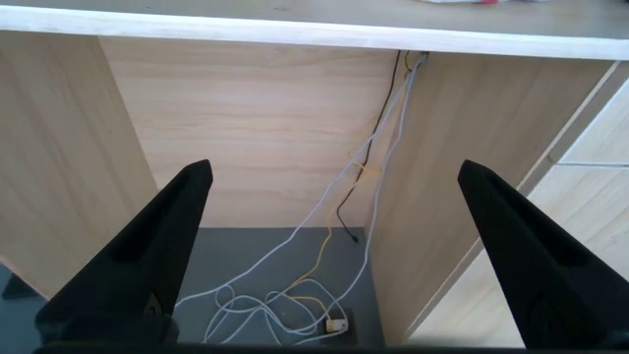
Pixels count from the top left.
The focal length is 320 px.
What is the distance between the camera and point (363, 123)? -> 92.1 cm.
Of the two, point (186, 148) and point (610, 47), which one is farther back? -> Point (186, 148).
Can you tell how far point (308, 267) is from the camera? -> 114.4 cm.
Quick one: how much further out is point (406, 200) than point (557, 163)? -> 46.2 cm.
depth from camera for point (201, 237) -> 120.7 cm.
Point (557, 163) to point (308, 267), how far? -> 87.2 cm.
